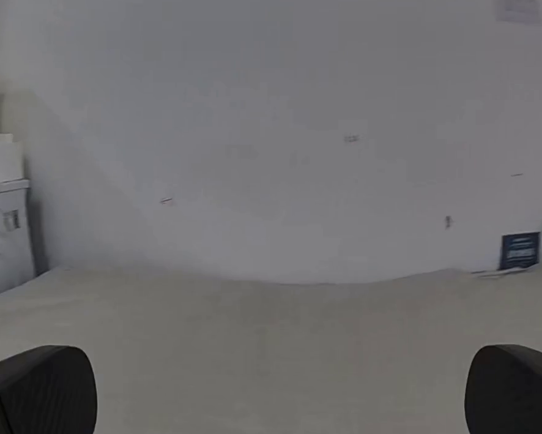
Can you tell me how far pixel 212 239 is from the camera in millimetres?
1201

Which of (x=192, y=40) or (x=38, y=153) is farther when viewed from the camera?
(x=38, y=153)

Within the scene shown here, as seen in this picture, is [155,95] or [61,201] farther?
[61,201]

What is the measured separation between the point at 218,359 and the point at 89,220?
889mm

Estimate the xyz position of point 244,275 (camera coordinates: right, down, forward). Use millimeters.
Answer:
(-93, 205, 1208)

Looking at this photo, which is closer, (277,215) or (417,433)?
(417,433)

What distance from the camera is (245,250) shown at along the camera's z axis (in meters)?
1.192

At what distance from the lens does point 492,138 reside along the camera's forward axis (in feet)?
3.305

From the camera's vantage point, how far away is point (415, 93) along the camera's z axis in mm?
1017

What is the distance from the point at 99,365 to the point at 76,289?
459 millimetres

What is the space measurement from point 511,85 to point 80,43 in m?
1.635

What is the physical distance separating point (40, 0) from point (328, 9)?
1.262 metres

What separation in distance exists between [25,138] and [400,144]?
1.510m

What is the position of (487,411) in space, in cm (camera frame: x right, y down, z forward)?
(5.5, 5.2, 7.0)

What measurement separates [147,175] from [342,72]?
2.503 ft

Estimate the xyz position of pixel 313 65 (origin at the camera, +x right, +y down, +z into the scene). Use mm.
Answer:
(137, -487, 1043)

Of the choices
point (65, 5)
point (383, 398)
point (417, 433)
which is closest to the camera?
point (417, 433)

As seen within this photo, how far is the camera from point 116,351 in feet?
2.232

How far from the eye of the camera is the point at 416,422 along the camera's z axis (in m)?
0.458

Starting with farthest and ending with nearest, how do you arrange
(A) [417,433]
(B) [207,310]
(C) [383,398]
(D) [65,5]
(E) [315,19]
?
(D) [65,5] > (E) [315,19] > (B) [207,310] > (C) [383,398] > (A) [417,433]

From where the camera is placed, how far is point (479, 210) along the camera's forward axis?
1060 mm

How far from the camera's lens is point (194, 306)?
93.2 centimetres

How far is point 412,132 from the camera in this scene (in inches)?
41.10
